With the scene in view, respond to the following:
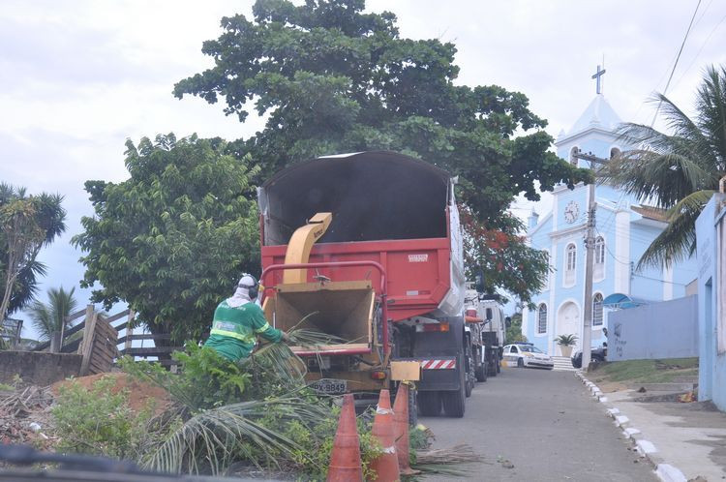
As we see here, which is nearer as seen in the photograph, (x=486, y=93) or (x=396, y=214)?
(x=396, y=214)

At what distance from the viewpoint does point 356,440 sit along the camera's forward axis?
570cm

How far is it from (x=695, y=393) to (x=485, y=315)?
8316mm

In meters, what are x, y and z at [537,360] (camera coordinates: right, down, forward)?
(8.04, 5.50, 37.97)

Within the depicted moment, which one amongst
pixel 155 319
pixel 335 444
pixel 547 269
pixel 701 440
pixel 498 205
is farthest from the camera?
pixel 547 269

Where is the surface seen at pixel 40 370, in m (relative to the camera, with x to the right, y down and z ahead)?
(-5.03, 2.02, 12.86)

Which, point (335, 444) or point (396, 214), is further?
point (396, 214)

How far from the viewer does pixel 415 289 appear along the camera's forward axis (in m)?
11.1

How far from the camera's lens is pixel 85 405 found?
607 cm

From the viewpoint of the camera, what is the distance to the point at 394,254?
1116cm

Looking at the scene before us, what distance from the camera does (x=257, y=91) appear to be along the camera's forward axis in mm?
18516

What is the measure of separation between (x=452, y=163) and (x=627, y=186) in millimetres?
4387

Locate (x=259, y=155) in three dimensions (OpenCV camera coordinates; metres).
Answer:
(-2.43, -2.02, 19.44)

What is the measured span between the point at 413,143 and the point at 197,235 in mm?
5257

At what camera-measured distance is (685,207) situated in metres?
18.0

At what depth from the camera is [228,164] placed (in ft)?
53.8

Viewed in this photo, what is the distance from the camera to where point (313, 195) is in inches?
509

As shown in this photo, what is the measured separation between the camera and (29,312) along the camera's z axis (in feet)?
92.0

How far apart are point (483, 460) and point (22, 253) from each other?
19.1m

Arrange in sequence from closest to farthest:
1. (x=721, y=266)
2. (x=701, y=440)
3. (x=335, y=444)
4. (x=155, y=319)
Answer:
(x=335, y=444)
(x=701, y=440)
(x=721, y=266)
(x=155, y=319)

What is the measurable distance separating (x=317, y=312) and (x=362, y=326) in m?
0.58

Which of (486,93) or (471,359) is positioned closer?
(471,359)

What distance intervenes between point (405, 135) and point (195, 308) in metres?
5.73
